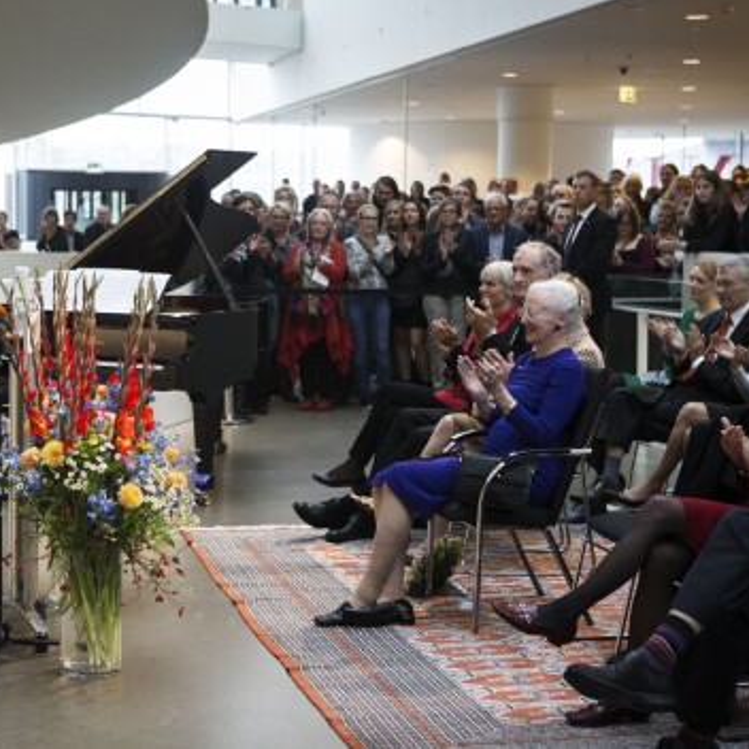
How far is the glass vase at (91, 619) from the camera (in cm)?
500.4
